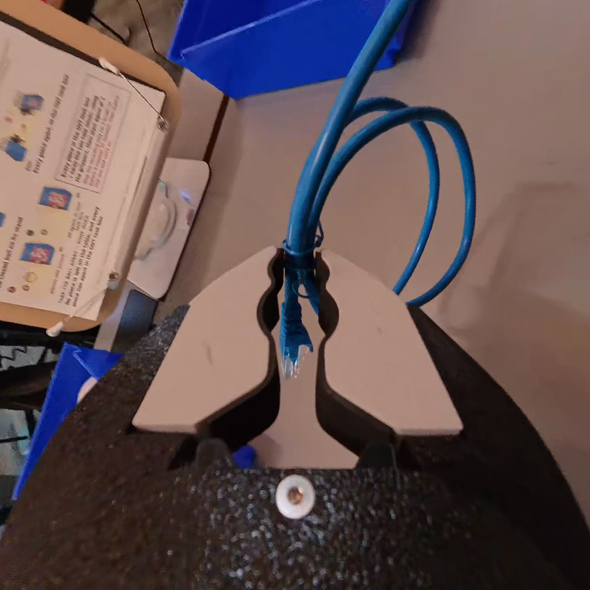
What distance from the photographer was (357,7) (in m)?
0.249

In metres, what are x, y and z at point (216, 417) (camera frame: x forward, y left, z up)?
(0.066, 0.016, -0.024)

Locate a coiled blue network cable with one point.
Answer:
(373, 105)

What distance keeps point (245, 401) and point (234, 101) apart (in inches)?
20.45

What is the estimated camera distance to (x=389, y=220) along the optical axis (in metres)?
0.292

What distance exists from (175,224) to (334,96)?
0.985 ft

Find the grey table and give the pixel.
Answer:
(533, 187)

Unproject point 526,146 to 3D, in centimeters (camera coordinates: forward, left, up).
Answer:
(23.5, -17.6, 11.4)

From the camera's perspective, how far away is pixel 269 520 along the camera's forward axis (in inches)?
1.91

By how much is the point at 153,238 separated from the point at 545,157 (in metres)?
0.508

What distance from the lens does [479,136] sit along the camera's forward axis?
0.841 ft

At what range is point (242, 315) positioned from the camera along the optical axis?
0.091 m

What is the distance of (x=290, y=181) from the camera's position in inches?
14.79

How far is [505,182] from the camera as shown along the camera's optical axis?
0.789 ft

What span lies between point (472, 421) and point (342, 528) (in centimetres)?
3.5

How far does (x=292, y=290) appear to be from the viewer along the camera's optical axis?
0.129 meters

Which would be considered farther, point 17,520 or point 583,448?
point 583,448

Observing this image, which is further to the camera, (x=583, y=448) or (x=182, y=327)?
(x=583, y=448)

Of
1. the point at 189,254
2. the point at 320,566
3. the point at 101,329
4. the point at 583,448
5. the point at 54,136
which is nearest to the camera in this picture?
the point at 320,566
